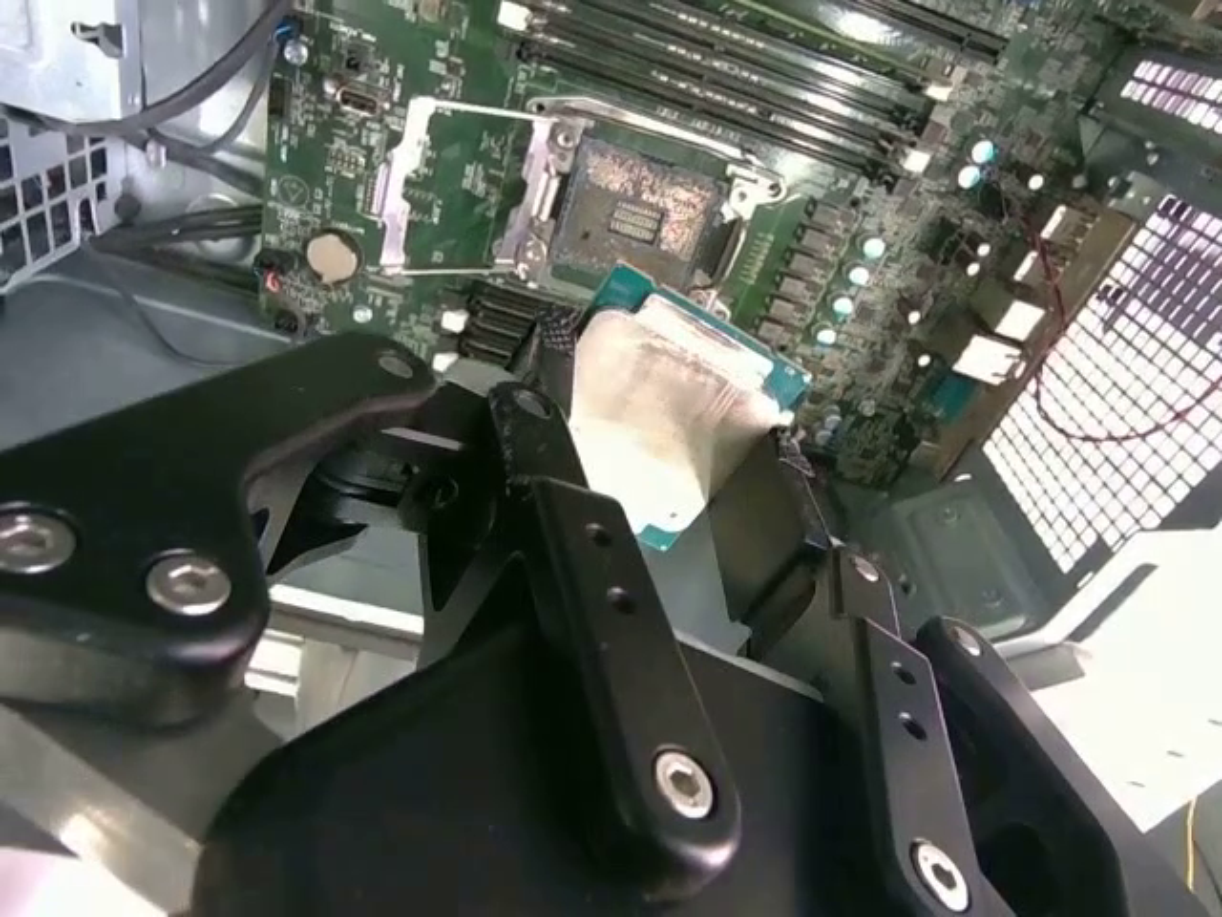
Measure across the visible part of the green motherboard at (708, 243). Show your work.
True size ≈ 30.4 cm
Opposite edges: (266, 243), (1022, 243)
Size in pixels = 1022 - 266 = 756 px
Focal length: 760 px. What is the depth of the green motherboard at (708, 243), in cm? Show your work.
Distance = focal length × true size / size in pixels = 760 × 30.4 / 756 = 30.6 cm
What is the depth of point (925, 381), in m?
0.337
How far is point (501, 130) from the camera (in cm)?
28.1
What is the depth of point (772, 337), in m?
0.320
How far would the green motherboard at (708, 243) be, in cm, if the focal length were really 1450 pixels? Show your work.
Distance = focal length × true size / size in pixels = 1450 × 30.4 / 756 = 58.3 cm
